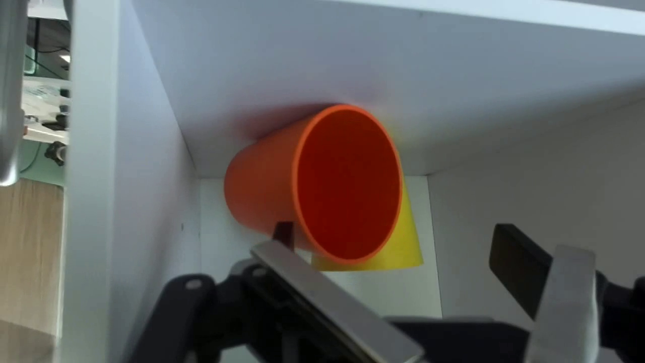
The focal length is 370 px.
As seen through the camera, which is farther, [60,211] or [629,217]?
[60,211]

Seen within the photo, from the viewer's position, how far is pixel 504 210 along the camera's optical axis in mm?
298

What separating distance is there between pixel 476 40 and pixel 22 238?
4.237 m

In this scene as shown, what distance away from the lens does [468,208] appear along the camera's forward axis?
0.339 meters

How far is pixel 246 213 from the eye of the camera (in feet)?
0.680

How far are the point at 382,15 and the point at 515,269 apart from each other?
10.6 centimetres

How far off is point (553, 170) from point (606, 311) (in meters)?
0.190

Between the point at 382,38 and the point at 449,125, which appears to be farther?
the point at 449,125

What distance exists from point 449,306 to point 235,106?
30.3cm

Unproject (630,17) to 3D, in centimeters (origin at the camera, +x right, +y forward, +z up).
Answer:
(11.3, 13.6, 6.1)

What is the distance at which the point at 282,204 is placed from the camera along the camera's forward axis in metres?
0.166

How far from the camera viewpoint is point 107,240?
3.20 inches

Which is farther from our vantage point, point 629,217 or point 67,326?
point 629,217

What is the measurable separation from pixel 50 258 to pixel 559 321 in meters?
4.547

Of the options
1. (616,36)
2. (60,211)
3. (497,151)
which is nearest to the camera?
(616,36)

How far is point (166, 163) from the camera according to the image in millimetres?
154

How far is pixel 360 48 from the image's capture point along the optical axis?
0.130m

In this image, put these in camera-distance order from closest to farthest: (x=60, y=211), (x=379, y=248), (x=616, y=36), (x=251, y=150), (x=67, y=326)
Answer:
(x=67, y=326), (x=616, y=36), (x=379, y=248), (x=251, y=150), (x=60, y=211)

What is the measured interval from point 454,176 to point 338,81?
240mm

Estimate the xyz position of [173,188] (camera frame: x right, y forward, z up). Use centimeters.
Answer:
(-7.1, 17.4, -0.2)

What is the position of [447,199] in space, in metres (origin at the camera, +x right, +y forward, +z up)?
(0.124, 0.371, -0.016)

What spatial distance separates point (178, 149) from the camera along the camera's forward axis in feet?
0.624

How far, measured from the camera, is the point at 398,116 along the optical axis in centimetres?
20.7
